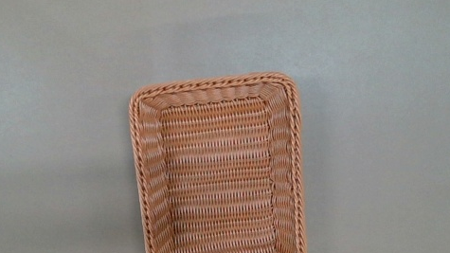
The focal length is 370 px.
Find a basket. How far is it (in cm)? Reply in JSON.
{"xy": [216, 140], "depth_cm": 58.6}
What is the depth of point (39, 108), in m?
0.591
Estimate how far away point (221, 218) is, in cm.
61.0
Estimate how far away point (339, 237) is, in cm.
60.8
